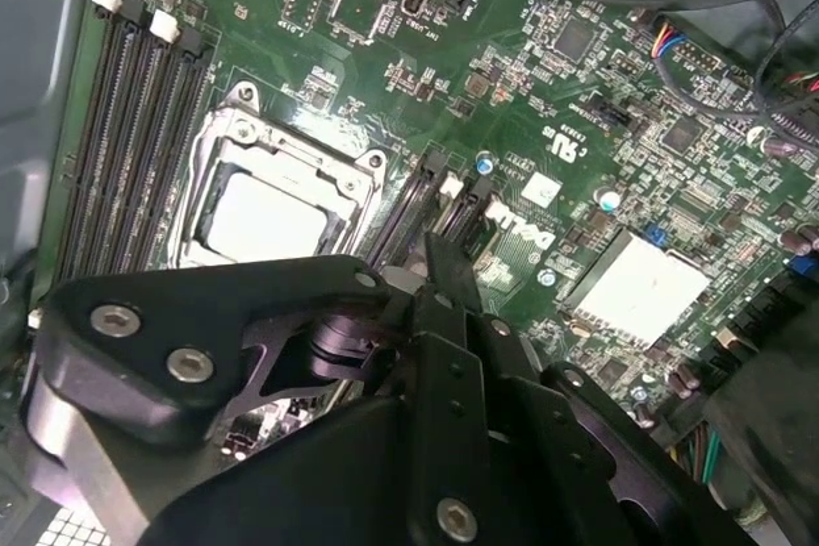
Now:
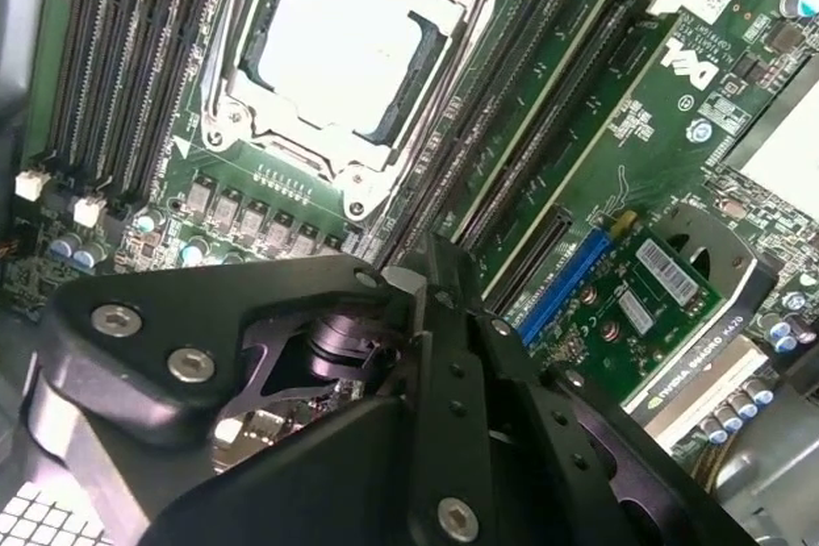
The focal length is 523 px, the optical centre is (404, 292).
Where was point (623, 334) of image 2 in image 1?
hidden
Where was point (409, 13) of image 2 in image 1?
[316, 206]
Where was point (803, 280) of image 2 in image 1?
[645, 378]
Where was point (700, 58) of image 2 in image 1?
[540, 229]
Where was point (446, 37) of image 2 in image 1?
[345, 220]
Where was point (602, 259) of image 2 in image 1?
hidden
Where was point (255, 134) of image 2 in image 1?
hidden
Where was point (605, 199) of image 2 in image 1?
hidden
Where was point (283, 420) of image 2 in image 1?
hidden
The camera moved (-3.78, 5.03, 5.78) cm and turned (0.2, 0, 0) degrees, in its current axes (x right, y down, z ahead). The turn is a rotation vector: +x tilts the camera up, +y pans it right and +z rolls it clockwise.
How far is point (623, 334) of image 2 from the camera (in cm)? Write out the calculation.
In image 1: hidden, so can't triangulate
Estimated depth ≈ 16.1 cm
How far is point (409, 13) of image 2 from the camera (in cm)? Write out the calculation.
In image 1: (316, 206)
Lens distortion: small
Corrected for the turn = (316, 206) rotated by (-0.2, 0, 0) degrees = (316, 208)
Disparity in y = 208 − 13 = 195 px
Pixels from centre = 208 − 292 = -84 px
Depth = (focal length × move down − pixels from centre × move ahead) ÷ disparity = (523 × 5.03 − (-84) × 5.78) ÷ 195 = (2630.69 − (-485.52)) ÷ 195 = 3116.21 ÷ 195 = 16.0 cm
